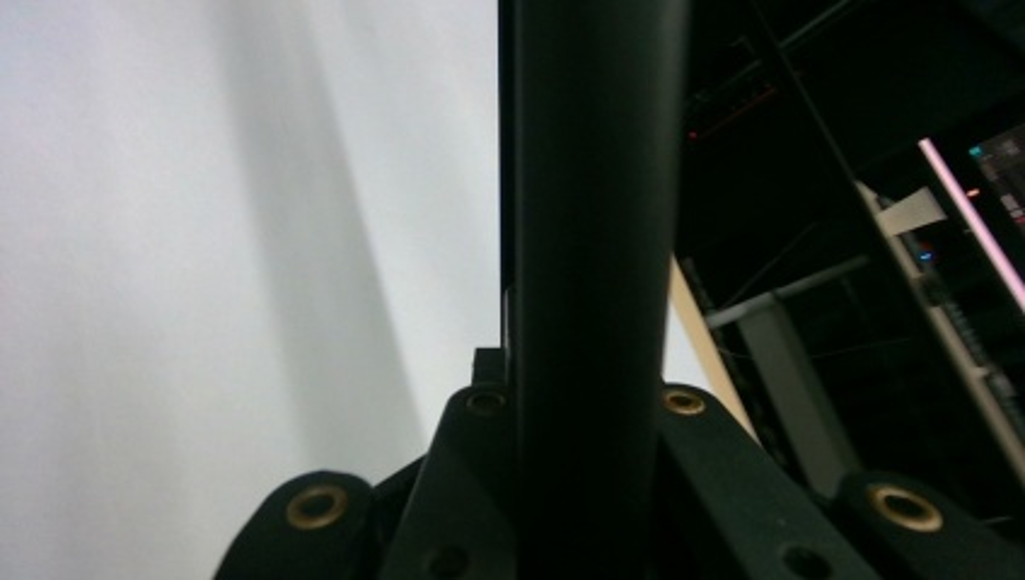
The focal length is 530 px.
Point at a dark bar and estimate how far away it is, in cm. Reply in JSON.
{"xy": [600, 49], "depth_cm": 4.1}
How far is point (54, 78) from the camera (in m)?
0.17
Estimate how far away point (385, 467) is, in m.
0.20
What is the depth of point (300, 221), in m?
0.22
